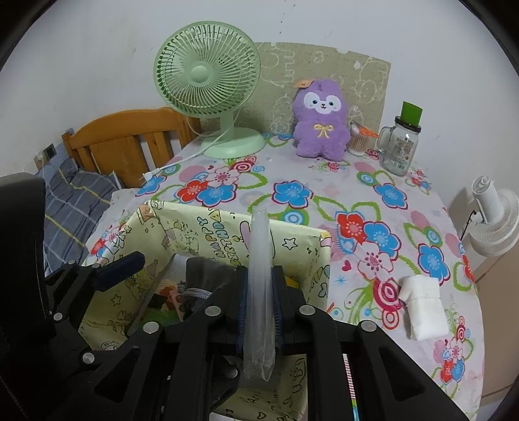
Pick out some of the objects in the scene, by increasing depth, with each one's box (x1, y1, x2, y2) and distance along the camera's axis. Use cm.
1. dark gray cloth: [182, 256, 235, 320]; 16.3 cm
2. green desk fan: [154, 21, 265, 159]; 27.4 cm
3. glass mason jar: [376, 116, 421, 176]; 36.9 cm
4. beige patterned board: [236, 42, 390, 134]; 38.2 cm
5. purple plush toy: [292, 79, 351, 161]; 39.6 cm
6. cotton swab container: [347, 121, 378, 156]; 43.5 cm
7. wooden chair: [62, 107, 197, 188]; 67.0 cm

